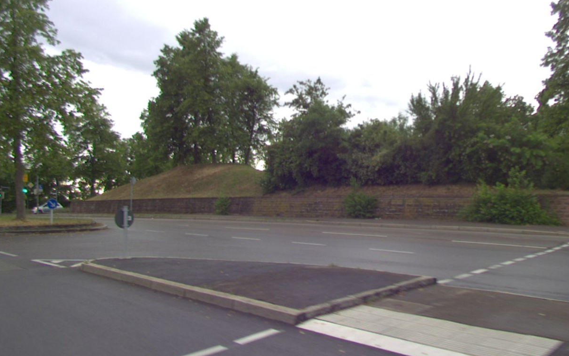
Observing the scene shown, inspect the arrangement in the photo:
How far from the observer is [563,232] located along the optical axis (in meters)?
14.6

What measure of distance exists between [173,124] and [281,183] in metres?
21.3

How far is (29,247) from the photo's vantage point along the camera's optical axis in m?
13.9

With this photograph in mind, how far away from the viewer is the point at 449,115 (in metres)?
22.1

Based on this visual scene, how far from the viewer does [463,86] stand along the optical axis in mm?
23131

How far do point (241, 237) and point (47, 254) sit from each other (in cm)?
572

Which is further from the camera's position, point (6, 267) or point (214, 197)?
point (214, 197)

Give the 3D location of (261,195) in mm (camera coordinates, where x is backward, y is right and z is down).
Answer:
(-31123, -1436, 1098)

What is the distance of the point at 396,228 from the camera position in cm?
1807

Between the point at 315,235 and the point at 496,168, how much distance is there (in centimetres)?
1015

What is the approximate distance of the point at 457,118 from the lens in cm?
2166

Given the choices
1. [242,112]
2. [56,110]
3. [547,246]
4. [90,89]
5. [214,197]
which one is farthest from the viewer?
[242,112]

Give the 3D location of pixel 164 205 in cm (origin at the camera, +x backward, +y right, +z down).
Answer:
(-3847, -943, 217)

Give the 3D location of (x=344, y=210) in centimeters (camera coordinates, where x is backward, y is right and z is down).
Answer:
(-2590, 338, 173)

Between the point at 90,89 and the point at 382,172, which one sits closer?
the point at 90,89

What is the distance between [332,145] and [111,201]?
966 inches

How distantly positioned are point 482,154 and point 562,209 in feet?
13.7

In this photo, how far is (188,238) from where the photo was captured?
1583cm

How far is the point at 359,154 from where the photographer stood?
86.6 feet

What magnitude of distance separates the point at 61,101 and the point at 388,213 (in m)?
15.9

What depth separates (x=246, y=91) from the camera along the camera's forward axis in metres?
53.4

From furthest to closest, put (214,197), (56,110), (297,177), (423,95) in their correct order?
(214,197) > (297,177) > (423,95) > (56,110)
